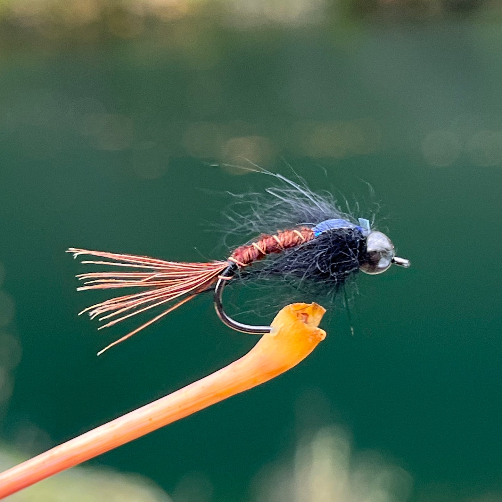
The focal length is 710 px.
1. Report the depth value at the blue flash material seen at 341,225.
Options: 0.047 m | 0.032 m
0.047 m
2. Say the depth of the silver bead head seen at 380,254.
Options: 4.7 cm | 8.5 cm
4.7 cm
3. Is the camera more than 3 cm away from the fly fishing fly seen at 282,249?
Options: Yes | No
Yes
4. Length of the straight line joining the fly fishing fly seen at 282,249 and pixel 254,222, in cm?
0.6 cm
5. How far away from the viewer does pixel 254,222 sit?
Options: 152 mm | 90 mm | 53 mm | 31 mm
53 mm
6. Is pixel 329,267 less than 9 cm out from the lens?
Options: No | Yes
Yes
